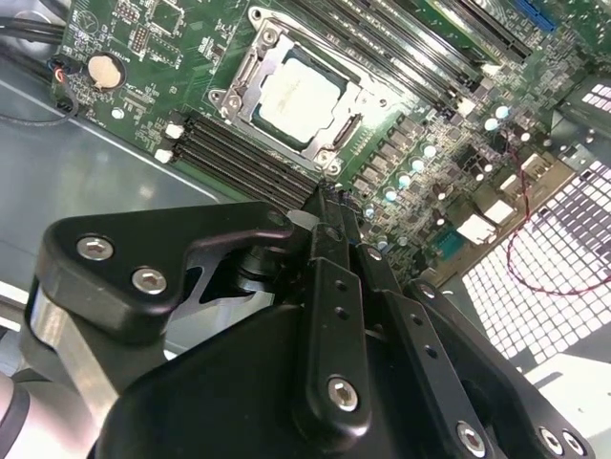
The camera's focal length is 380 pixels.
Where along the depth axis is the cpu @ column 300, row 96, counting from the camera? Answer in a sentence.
Its depth is about 9.3 inches.
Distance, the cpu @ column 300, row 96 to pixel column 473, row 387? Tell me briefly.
7.6 inches
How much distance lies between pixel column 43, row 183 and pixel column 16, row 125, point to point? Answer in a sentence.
My estimate is 1.5 inches.
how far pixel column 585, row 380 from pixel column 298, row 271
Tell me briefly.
Roughly 6.3 inches.
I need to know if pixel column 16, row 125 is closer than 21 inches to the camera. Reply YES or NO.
YES
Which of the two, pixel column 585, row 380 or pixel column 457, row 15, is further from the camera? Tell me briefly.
pixel column 457, row 15
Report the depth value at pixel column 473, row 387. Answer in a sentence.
I'd say 3.7 inches.
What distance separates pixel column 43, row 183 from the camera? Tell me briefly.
8.8 inches, roughly.
